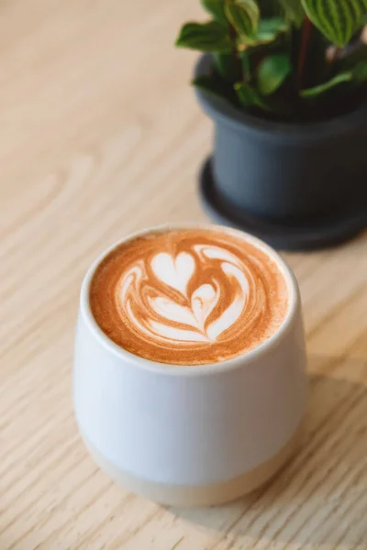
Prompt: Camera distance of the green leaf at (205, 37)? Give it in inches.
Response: 20.3 inches

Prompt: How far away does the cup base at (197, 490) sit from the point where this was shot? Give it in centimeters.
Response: 44.0 centimeters

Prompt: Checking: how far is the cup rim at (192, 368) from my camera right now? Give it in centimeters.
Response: 41.0 centimeters

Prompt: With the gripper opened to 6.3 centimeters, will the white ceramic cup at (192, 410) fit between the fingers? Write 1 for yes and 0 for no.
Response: 0

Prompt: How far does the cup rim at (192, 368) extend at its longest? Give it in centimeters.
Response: 8.4 centimeters

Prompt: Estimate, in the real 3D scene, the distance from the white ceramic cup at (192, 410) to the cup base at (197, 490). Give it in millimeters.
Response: 42 millimeters

